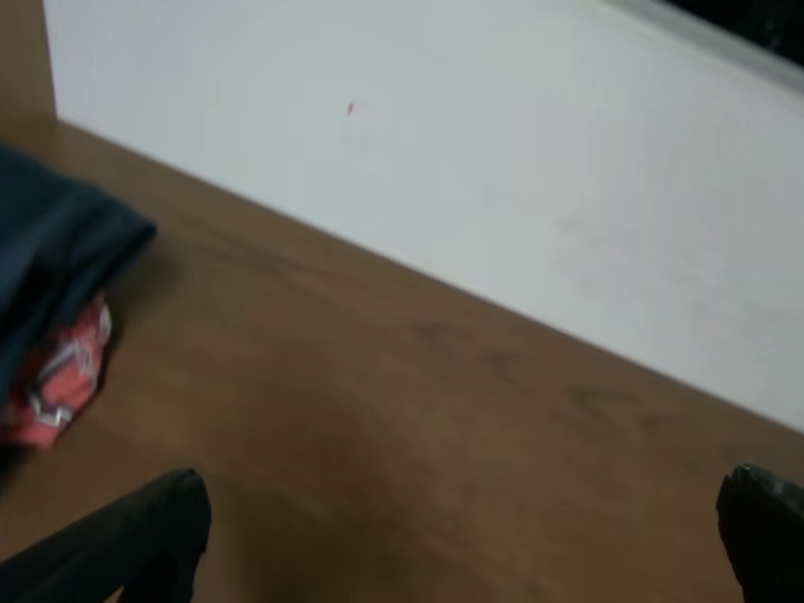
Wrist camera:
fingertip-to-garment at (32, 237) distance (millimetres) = 384
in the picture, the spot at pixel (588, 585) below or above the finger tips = below
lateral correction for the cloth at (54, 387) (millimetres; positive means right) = -304
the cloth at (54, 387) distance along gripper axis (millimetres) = 258
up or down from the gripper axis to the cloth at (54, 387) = down
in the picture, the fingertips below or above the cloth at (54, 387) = below
